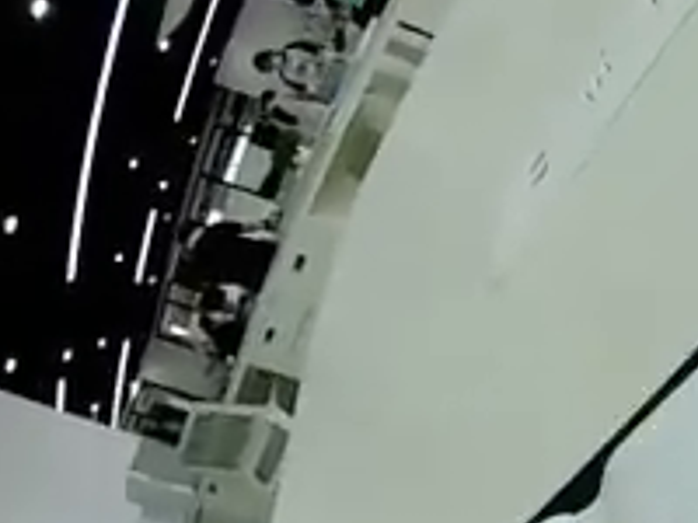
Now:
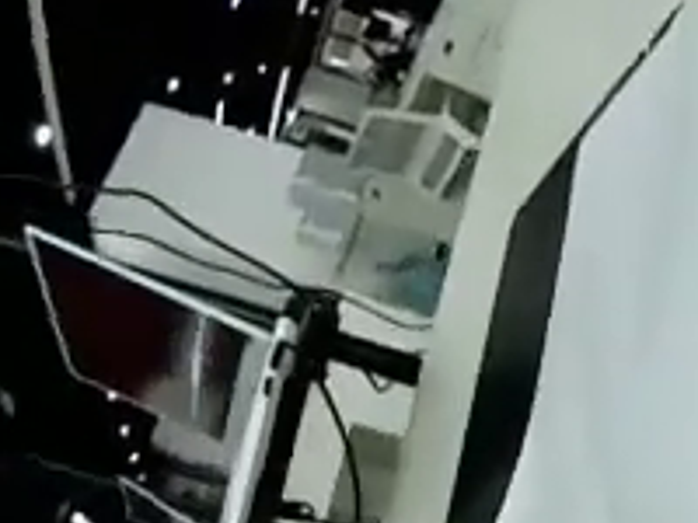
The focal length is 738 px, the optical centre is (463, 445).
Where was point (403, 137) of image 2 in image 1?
[232, 430]
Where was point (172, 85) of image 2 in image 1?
[10, 365]
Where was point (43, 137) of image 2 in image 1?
out of view
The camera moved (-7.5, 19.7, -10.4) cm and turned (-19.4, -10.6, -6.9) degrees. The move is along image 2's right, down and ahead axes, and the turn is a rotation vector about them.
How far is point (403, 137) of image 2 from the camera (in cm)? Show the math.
Match in image 1: (232, 430)
Lens distortion: too large to triangulate
Depth by eye ≈ 310.0 cm
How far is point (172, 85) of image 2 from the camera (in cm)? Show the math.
Match in image 1: (10, 365)
Lens distortion: too large to triangulate
Depth by eye ≈ 467.9 cm
